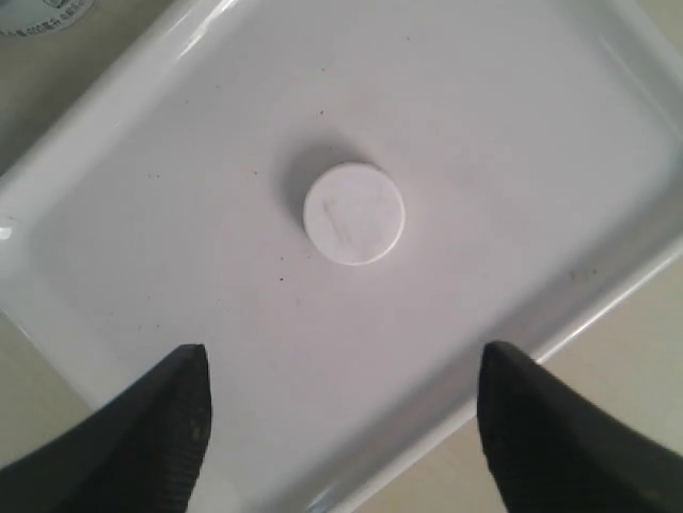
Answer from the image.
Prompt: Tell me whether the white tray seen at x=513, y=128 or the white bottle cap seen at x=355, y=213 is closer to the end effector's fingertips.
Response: The white bottle cap.

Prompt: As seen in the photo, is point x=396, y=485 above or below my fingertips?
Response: Below.

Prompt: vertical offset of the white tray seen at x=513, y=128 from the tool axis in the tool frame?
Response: Up: 1.6 inches.

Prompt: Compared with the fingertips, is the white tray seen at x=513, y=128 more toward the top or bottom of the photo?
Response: Top.

